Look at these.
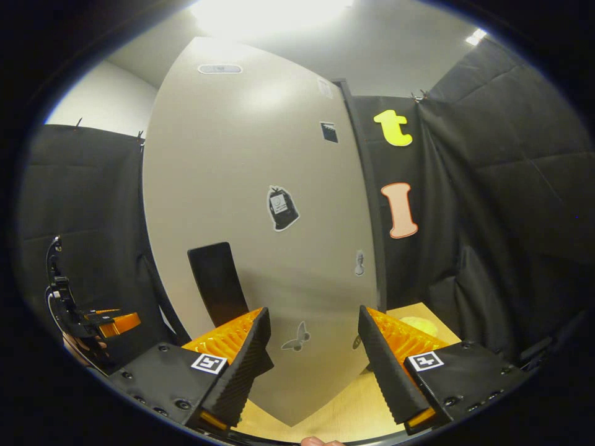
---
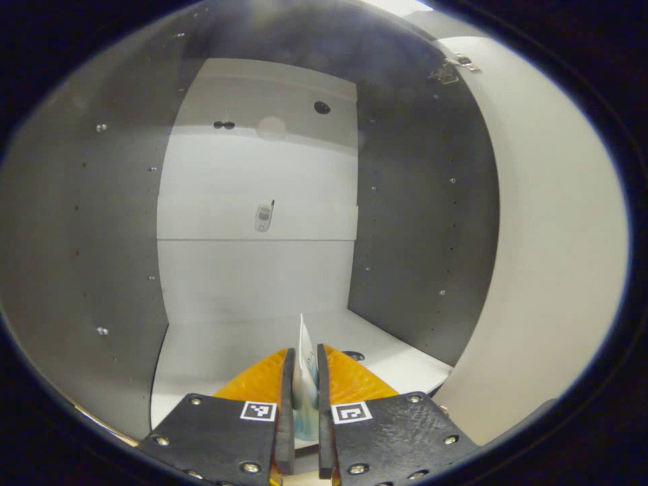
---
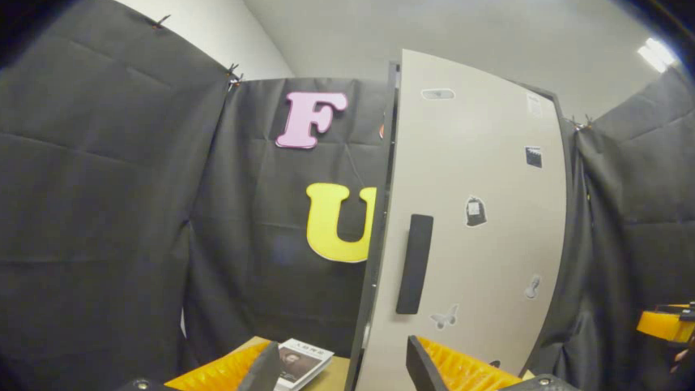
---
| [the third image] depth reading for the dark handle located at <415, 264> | 40.4 centimeters |
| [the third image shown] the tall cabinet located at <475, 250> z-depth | 40.4 centimeters |
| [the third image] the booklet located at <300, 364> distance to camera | 58.0 centimeters |
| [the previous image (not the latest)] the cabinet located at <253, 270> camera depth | 34.7 centimeters |
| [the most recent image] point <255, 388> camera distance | 8.1 centimeters |
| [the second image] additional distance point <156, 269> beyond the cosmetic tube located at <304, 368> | 15.7 centimeters |
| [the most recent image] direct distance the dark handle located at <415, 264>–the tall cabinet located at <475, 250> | 11.4 centimeters |
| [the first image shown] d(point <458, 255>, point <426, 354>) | 104.4 centimeters |
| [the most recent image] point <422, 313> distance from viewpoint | 39.4 centimeters |
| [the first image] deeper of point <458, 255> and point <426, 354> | point <458, 255> |
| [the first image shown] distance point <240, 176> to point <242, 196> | 2.2 centimeters |
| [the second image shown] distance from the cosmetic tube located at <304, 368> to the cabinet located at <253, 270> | 27.5 centimeters |
